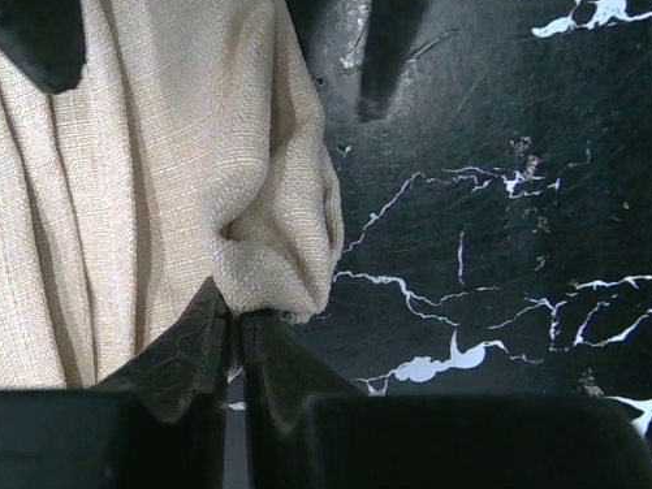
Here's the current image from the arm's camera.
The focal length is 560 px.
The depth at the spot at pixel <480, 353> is 18.6 centimeters.
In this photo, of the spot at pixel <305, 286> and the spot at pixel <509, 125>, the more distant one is the spot at pixel <509, 125>.
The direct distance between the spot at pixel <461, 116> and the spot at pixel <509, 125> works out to 1.4 centimeters.
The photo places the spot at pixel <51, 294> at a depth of 15.1 centimeters.
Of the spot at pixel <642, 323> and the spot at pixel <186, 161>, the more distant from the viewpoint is the spot at pixel <642, 323>.
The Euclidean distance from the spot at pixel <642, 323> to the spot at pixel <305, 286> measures 11.9 centimeters.
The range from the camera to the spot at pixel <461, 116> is 16.8 centimeters.
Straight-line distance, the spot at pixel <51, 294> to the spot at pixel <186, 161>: 5.5 centimeters.
